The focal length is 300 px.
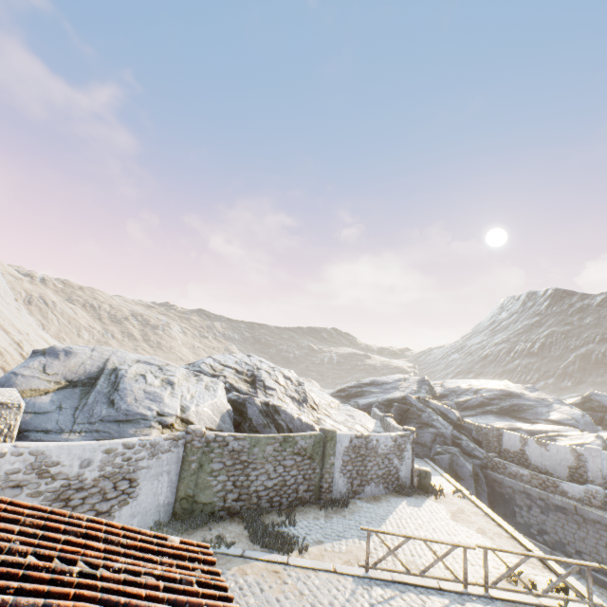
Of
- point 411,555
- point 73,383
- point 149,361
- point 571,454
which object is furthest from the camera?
point 571,454

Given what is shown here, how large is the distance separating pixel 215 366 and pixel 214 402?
7620 mm

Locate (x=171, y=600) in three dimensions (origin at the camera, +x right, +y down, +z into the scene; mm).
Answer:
(-1367, 3071, 3135)

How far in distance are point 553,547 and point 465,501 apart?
7573 mm

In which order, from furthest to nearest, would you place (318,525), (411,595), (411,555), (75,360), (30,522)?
(75,360) > (318,525) > (411,555) > (411,595) > (30,522)

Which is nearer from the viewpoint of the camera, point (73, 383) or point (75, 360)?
point (73, 383)

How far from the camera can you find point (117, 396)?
40.8 ft

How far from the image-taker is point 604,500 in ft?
56.1

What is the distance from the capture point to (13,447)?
8.13 metres

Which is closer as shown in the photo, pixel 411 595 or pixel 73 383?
pixel 411 595

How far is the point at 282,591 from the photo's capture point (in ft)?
26.8

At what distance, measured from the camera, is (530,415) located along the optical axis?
31234mm

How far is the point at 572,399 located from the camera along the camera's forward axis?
38.2m

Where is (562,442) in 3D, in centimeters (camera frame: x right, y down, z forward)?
(2017, 1080, 2359)

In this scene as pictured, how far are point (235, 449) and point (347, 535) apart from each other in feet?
17.4

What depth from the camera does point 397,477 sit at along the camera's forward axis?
16547 millimetres

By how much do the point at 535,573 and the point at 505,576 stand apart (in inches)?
98.7

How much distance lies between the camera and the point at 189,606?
3.20 metres

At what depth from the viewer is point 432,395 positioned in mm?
34688

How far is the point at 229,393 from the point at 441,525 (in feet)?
42.0

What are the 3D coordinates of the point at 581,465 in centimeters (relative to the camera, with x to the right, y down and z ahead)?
(1708, 992, 1862)

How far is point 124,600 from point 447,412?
2922cm
